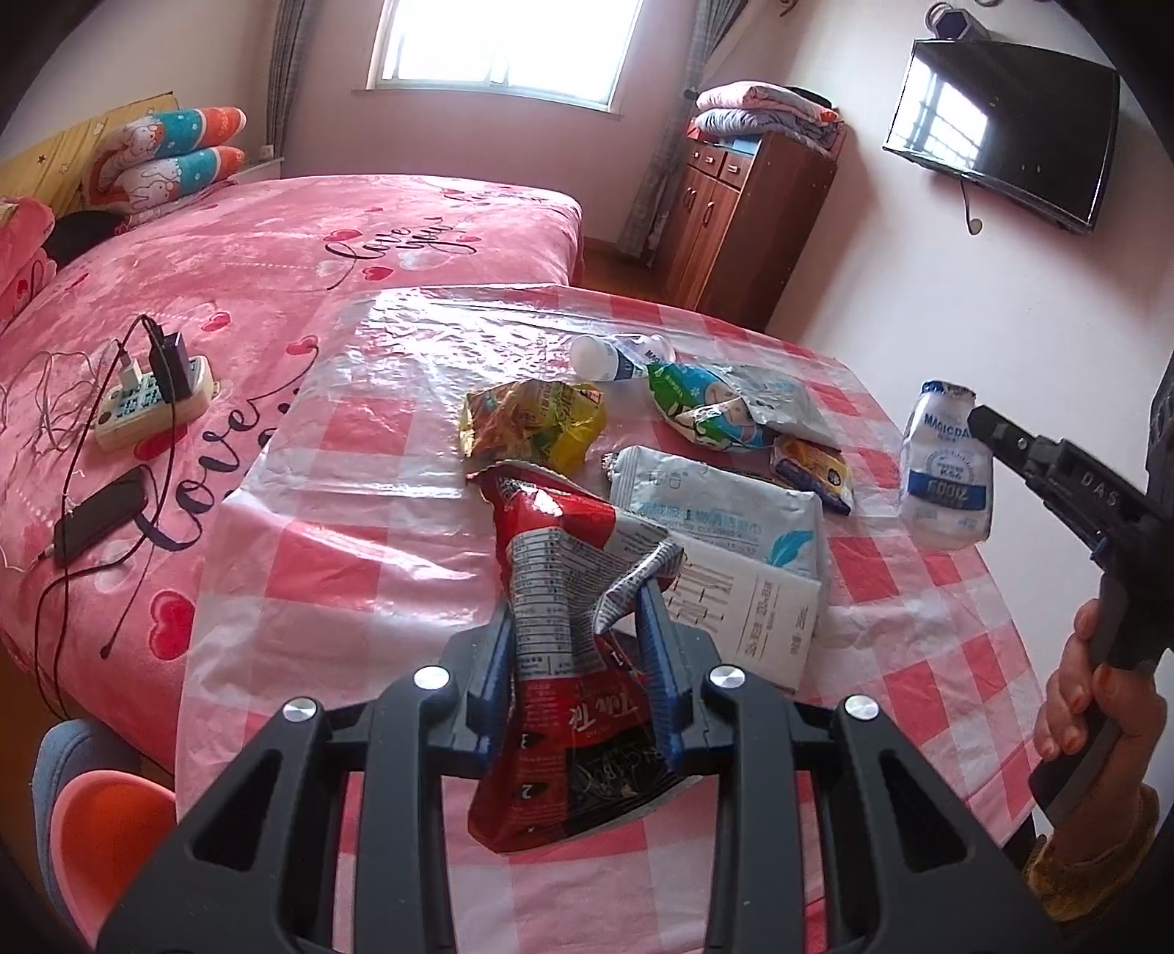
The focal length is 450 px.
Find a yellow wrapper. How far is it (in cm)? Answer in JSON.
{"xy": [536, 426], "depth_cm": 26.3}
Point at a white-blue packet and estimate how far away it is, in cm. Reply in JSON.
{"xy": [727, 514], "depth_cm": 23.9}
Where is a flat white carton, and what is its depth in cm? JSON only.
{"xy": [742, 610], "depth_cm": 17.9}
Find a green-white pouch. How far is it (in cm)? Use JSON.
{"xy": [698, 408], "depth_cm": 31.8}
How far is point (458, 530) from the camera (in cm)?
23.0
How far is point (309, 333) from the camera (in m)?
0.487
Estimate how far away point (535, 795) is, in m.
0.079
